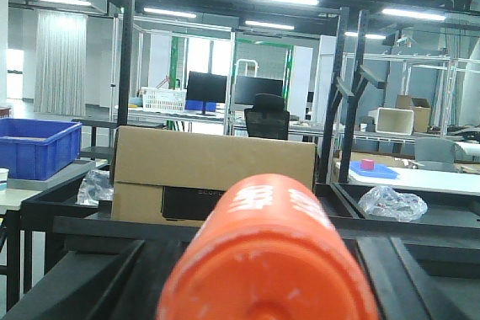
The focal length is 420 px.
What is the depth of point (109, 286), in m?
0.085
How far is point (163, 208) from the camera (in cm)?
96.2
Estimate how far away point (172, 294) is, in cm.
7.8
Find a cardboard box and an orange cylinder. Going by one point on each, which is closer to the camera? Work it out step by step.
Cardboard box: pixel (173, 174), depth ≈ 95.1 cm
Orange cylinder: pixel (266, 291), depth ≈ 7.8 cm
Comparison: 7.8 < 95.1
Closer: orange cylinder
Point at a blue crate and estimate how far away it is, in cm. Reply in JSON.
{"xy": [30, 159], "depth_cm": 139.8}
